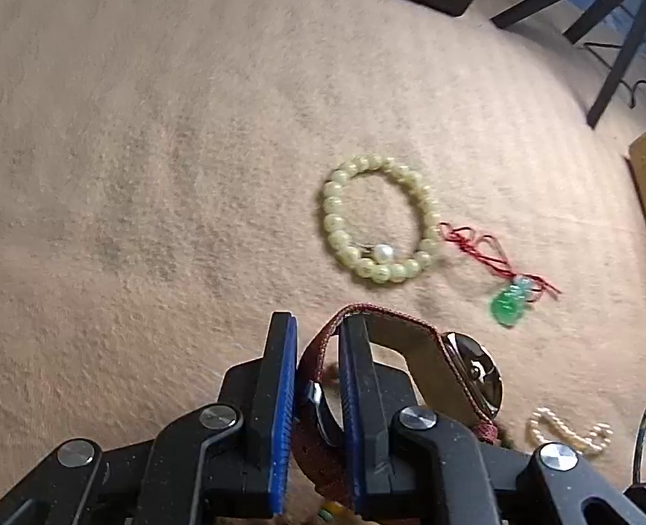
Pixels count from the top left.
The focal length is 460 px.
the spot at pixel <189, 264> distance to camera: 16.2 cm
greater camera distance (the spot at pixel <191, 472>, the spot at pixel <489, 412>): the spot at pixel <489, 412>
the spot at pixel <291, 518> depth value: 13.9 cm
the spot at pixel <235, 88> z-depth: 20.0 cm
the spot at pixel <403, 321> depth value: 13.7 cm
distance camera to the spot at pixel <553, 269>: 23.4 cm
